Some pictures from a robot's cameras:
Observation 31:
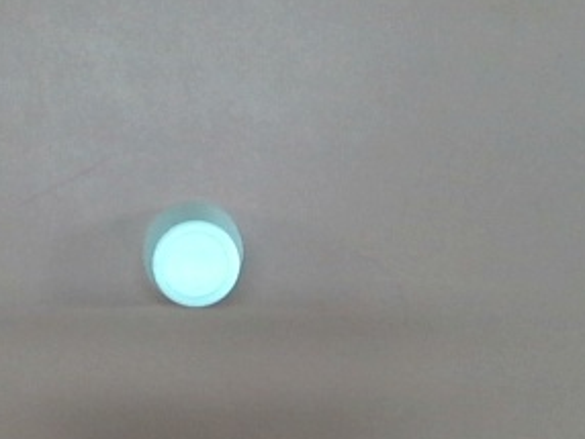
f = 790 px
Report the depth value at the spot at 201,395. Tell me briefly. Close to 0.593 metres.
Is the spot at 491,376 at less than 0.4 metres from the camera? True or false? False
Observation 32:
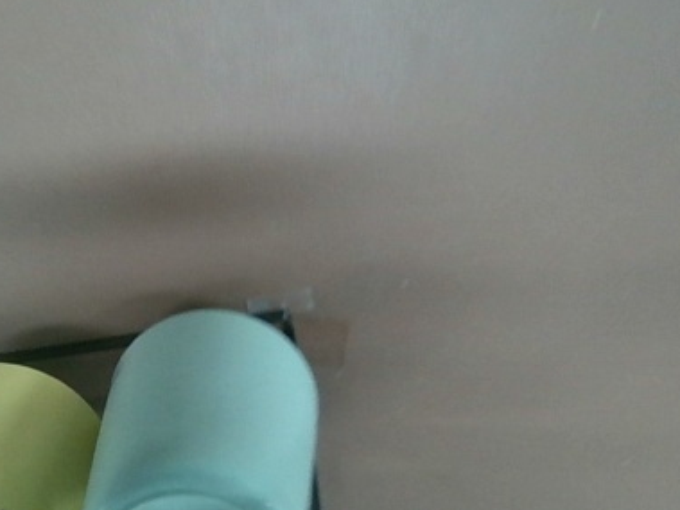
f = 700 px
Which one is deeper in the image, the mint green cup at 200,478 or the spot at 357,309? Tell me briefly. the spot at 357,309
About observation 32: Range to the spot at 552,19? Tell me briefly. 0.305 metres or so.
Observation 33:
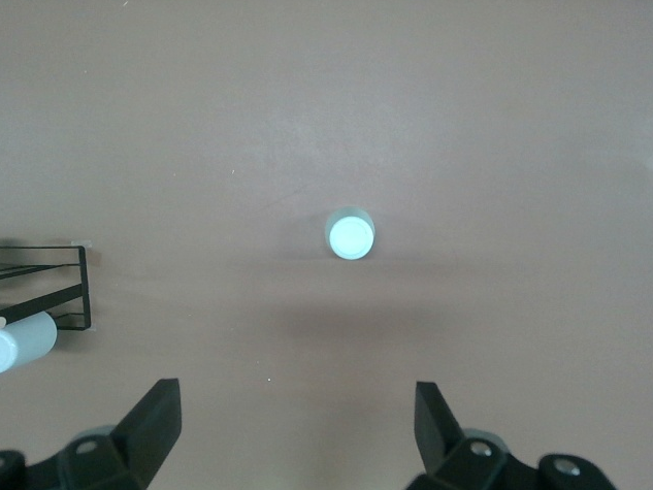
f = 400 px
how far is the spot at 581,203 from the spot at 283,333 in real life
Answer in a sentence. I get 0.484 metres.
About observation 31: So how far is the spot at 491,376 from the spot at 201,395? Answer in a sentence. My estimate is 0.222 metres.
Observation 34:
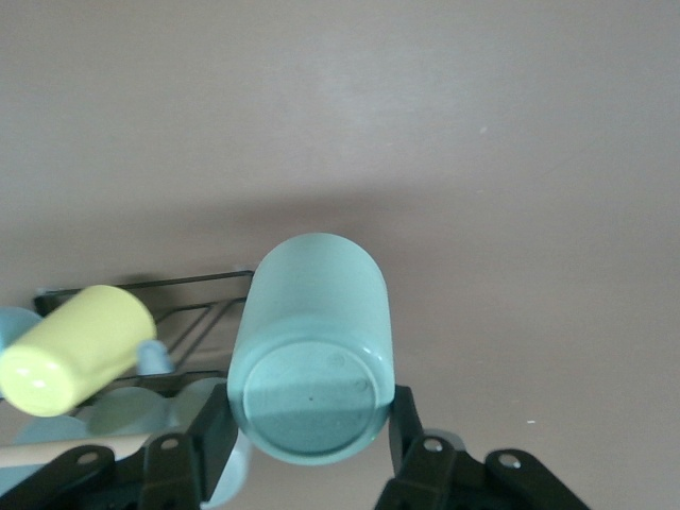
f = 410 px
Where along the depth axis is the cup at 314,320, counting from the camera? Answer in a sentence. It's 0.134 metres away.
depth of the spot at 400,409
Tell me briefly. 0.135 metres, roughly.
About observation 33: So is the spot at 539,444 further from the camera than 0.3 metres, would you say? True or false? True
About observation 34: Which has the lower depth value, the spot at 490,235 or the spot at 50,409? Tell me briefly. Going with the spot at 50,409.
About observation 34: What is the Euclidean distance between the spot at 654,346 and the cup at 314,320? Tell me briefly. Approximately 0.463 metres.
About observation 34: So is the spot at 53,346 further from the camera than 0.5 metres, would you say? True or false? False
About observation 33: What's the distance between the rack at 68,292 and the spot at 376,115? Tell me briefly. Straight line: 0.515 metres.
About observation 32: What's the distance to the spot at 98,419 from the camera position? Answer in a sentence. I'd estimate 0.232 metres.
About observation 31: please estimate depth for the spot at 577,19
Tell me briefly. 0.619 metres.
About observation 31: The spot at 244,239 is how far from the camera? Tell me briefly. 0.591 metres from the camera.
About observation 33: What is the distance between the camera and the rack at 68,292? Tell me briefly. Estimated at 0.580 metres.
